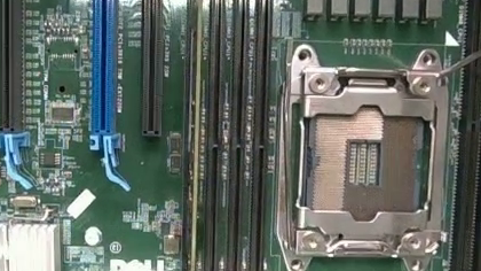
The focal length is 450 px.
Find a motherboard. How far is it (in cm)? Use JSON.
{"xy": [198, 88], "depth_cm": 19.8}
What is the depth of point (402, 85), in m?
0.20
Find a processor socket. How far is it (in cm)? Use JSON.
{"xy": [361, 161], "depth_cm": 20.3}
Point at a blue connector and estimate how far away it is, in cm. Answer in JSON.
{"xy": [104, 137], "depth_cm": 18.7}
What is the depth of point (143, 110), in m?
0.20
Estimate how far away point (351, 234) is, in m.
0.20
